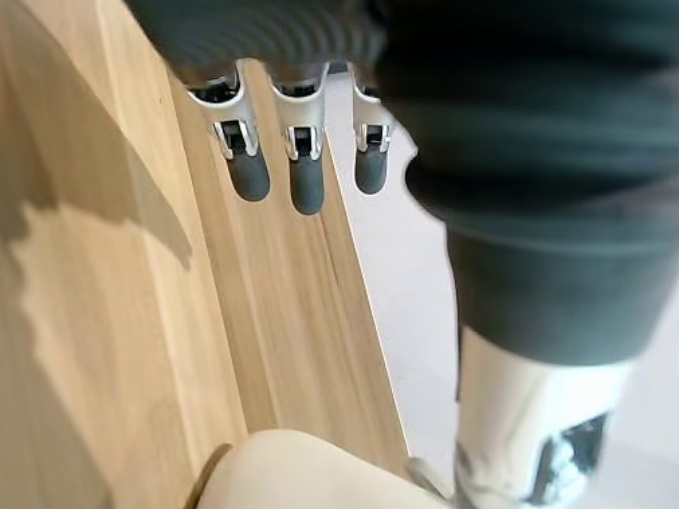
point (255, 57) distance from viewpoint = 3.1 inches.
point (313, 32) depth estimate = 2.7 inches.
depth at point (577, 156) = 1.9 inches.
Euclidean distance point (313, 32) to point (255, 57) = 0.6 inches.
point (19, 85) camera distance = 2.7 inches.
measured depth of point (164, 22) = 2.7 inches.
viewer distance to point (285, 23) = 2.7 inches.
